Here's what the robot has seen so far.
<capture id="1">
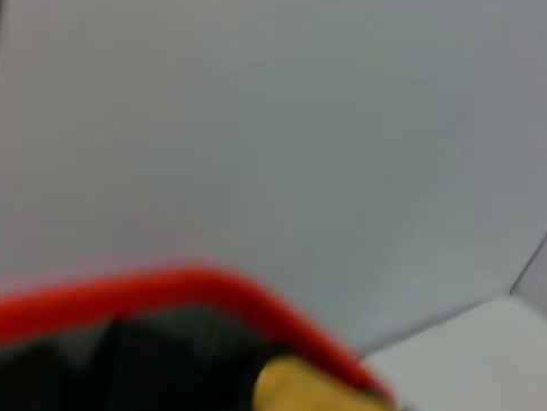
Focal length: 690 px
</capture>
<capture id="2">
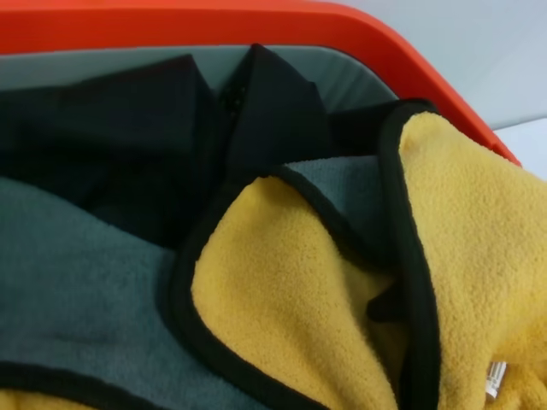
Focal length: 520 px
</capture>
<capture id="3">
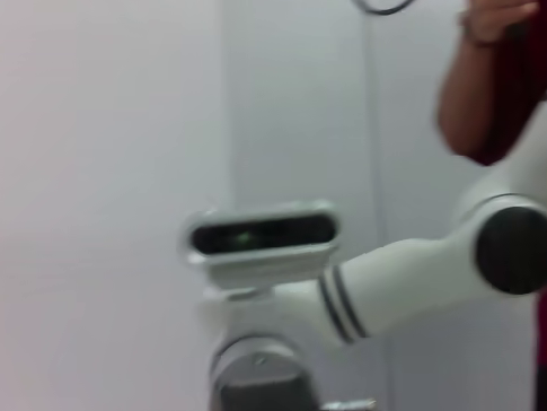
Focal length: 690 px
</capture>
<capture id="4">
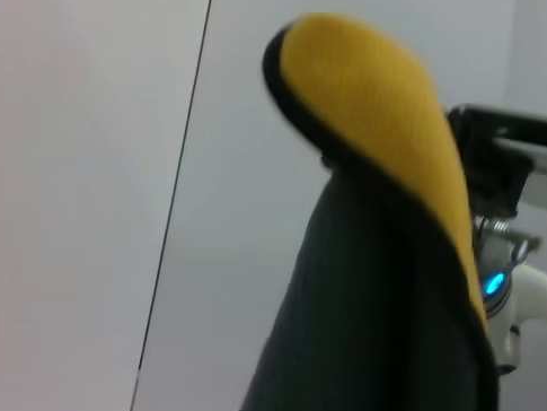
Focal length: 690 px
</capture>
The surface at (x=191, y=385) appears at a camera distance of 82.3 cm.
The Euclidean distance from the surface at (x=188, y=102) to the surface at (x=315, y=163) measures 18.9 cm.
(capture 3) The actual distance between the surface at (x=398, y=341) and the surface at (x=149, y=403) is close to 71.1 cm.
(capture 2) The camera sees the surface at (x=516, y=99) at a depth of 60.0 cm.
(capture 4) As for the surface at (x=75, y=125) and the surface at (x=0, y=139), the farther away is the surface at (x=75, y=125).
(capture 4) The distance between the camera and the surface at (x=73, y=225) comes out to 68.5 cm.
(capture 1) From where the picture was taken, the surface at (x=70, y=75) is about 28.7 cm away.
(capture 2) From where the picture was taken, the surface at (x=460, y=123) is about 30.0 cm away.
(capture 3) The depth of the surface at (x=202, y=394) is 78.8 cm.
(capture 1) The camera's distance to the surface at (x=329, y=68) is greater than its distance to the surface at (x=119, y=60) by 10.0 cm.
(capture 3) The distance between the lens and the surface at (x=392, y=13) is 142.3 cm.
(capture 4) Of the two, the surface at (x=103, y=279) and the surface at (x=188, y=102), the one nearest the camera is the surface at (x=103, y=279).
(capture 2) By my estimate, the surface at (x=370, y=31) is 31.0 cm from the camera.
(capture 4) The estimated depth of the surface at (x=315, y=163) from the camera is 85.9 cm.
